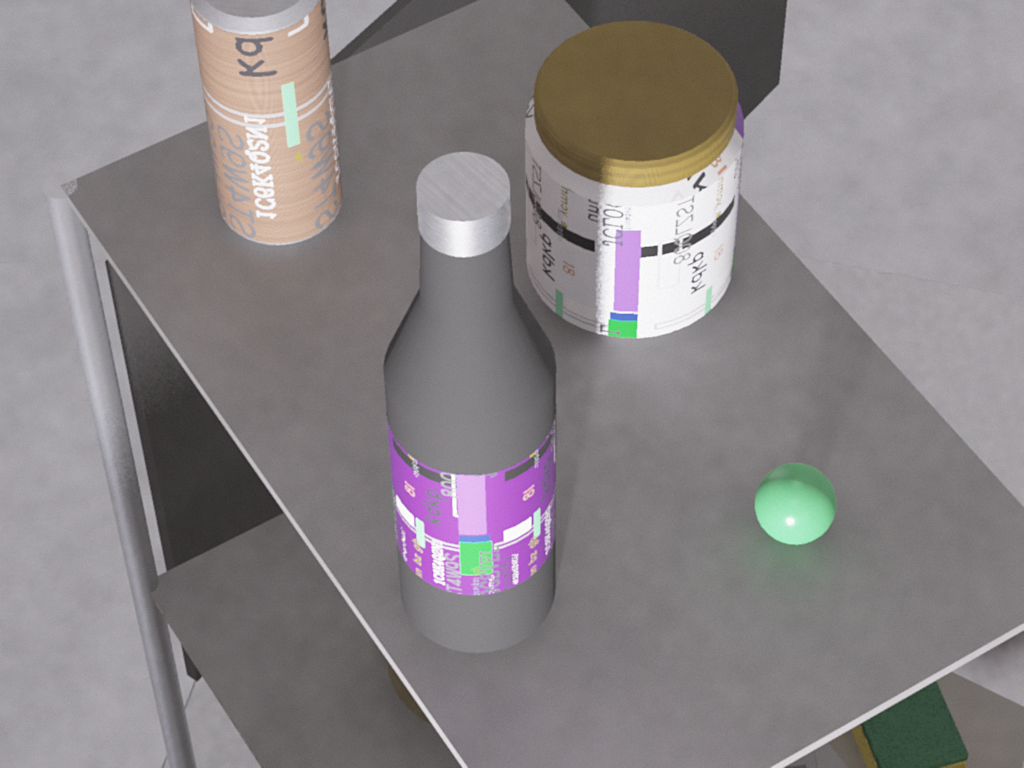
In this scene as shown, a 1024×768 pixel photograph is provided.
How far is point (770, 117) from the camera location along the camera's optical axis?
2.981m

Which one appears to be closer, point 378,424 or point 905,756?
point 378,424

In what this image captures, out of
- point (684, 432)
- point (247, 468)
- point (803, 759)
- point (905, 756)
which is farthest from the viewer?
point (905, 756)

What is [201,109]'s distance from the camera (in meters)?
2.997

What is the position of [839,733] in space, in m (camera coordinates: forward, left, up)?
(1.017, -0.122, -0.130)

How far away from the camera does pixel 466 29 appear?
4.068ft

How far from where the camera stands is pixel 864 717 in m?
1.019

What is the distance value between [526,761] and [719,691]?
0.078 m

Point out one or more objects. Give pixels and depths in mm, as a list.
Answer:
- jar (632,178): 1049 mm

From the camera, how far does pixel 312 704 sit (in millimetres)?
1383

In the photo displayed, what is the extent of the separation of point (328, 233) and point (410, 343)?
10.01 inches

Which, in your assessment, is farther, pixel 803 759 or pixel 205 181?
pixel 803 759

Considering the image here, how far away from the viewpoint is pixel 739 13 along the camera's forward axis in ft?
5.854

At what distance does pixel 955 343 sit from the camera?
6.328 feet

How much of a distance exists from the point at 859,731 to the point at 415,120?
2.173 ft

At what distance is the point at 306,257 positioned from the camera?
45.57 inches

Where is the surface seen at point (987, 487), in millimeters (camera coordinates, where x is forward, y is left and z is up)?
(1080, -188, -41)

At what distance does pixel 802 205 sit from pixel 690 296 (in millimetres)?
1814
